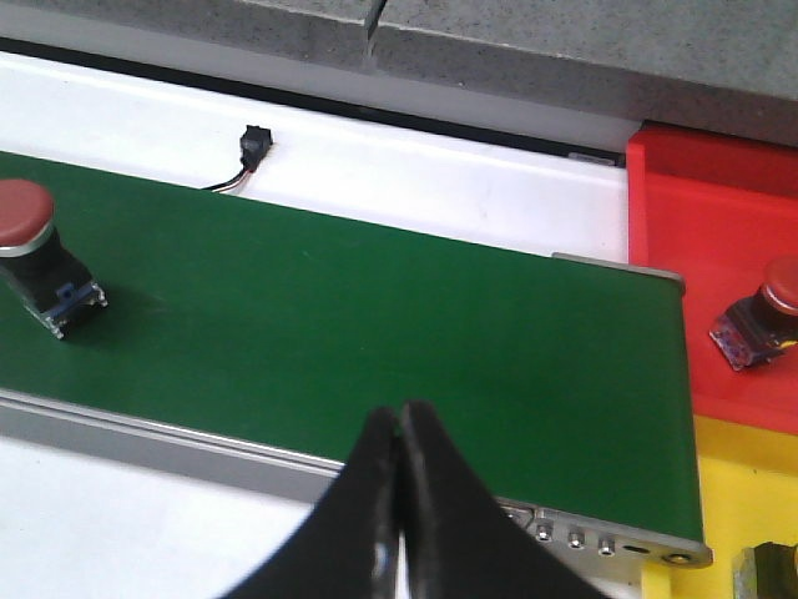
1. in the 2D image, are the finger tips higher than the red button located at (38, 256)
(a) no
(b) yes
(a)
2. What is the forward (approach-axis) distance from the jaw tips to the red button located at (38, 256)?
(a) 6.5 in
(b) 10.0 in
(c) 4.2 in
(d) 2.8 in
(a)
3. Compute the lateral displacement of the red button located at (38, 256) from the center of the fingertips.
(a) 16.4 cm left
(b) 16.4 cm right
(a)
